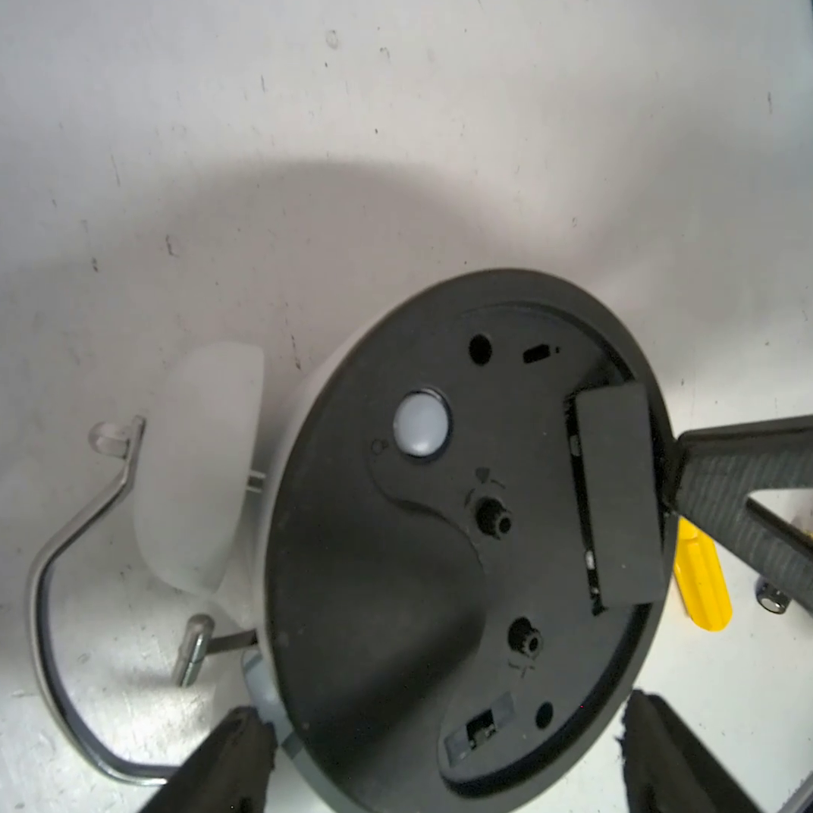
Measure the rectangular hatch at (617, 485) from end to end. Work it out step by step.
True span ≈ 5.4 cm
Edge pixels: (605, 387), (632, 604)
Apparent span = √((632 − 605)² + (604 − 387)²) = 219 px
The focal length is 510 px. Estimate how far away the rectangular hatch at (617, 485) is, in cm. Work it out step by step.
Distance from the camera = focal length × true span / apparent span = 510 × 5.4 / 219 = 12.6 cm
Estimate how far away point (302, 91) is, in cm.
14.4
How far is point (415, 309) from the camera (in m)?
0.108
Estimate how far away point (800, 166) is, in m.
0.277
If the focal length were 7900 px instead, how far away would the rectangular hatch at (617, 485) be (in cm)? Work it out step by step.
Distance from the camera = focal length × true span / apparent span = 7900 × 5.4 / 219 = 194.8 cm
